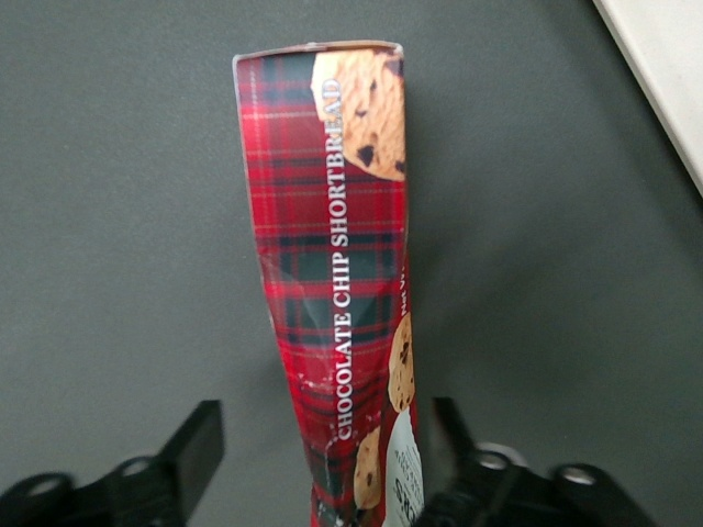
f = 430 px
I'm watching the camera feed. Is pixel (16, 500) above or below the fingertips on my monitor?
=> Below.
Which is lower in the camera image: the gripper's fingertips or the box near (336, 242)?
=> The gripper's fingertips.
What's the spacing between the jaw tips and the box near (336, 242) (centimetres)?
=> Approximately 7.8 centimetres.
